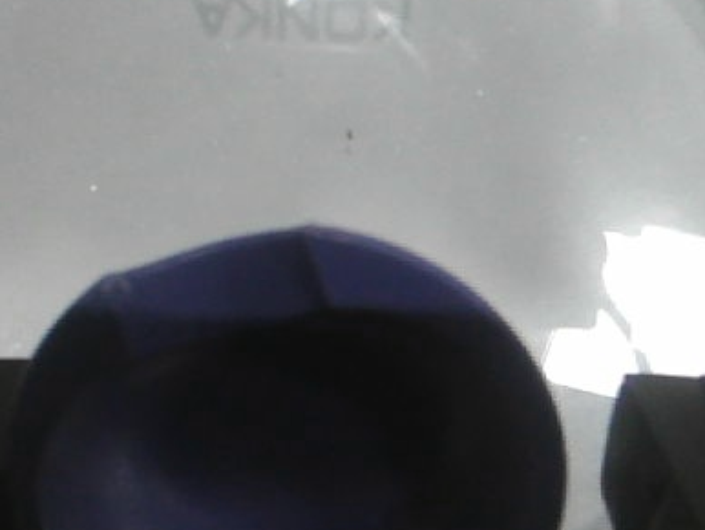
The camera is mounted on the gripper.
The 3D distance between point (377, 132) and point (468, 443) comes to 5.8 cm.
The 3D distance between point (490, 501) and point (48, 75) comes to 9.4 cm.
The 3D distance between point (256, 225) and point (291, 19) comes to 3.4 cm.
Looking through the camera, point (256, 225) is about 14.9 cm away.
